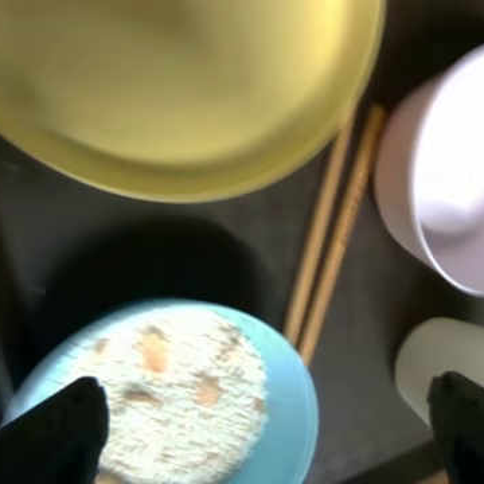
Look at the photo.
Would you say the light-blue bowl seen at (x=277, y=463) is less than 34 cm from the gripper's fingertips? Yes.
